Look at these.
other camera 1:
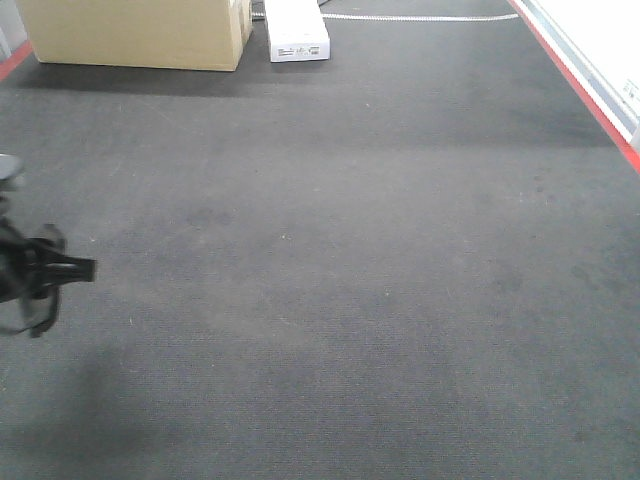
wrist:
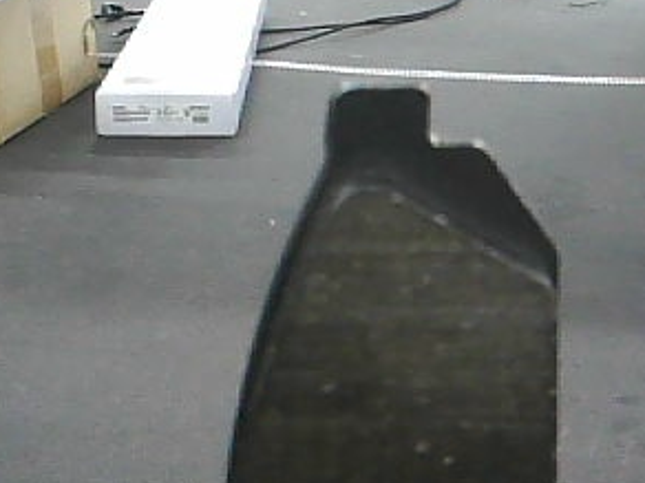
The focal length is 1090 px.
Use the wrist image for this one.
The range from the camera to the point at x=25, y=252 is 34.3 inches.
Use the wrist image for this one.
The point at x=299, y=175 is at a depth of 40.4 inches.
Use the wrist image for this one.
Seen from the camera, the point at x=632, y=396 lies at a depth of 26.3 inches.
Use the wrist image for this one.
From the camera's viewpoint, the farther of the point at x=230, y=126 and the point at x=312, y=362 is the point at x=230, y=126.
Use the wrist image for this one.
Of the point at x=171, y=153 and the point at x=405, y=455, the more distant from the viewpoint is the point at x=171, y=153.
